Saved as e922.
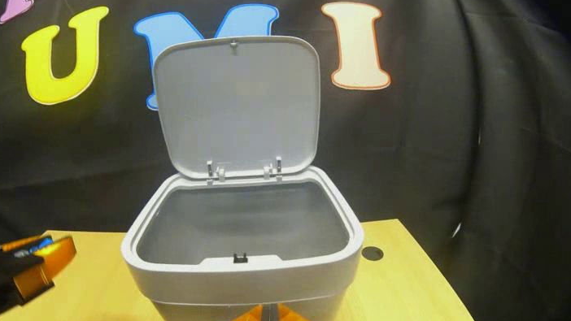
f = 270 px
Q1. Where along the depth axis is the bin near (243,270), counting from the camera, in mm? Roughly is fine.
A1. 153

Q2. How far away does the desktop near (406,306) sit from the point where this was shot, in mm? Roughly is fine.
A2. 374

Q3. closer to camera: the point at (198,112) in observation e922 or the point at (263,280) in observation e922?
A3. point at (263,280) in observation e922

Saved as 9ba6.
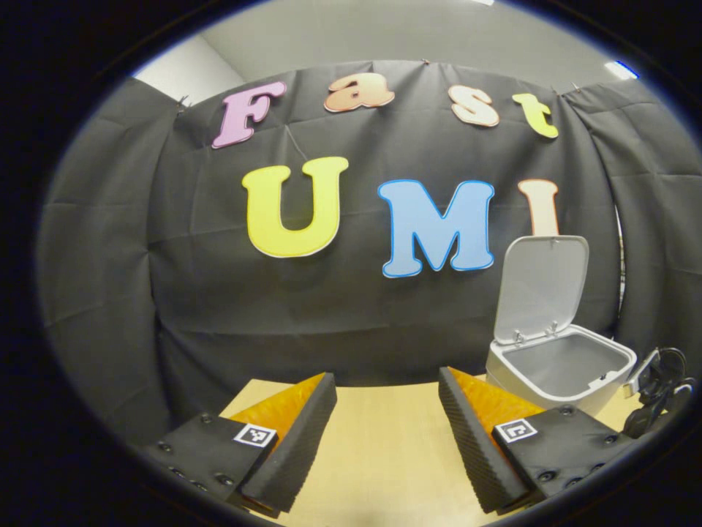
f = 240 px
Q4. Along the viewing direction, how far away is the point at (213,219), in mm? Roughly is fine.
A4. 647

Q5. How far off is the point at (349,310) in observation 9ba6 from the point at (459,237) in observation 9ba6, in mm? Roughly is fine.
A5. 369

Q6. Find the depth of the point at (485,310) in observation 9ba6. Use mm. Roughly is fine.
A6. 567

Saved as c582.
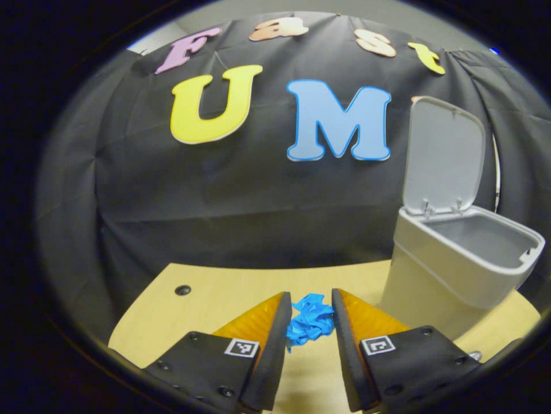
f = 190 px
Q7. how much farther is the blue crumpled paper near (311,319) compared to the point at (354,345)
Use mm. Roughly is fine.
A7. 49

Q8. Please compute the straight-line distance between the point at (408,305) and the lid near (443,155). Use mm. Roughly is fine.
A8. 285

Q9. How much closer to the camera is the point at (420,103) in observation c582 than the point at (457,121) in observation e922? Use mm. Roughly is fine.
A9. 492

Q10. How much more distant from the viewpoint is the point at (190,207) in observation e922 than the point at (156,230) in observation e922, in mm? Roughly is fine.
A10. 86

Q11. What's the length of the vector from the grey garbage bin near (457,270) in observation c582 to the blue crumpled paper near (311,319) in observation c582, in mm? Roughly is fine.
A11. 163

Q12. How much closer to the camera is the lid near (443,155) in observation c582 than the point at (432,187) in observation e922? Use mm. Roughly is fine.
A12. 515

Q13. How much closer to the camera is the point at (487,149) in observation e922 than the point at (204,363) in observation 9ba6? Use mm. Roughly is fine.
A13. 106

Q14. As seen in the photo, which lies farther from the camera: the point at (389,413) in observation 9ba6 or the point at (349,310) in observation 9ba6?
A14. point at (349,310) in observation 9ba6

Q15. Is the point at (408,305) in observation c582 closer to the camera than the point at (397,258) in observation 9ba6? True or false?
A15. True

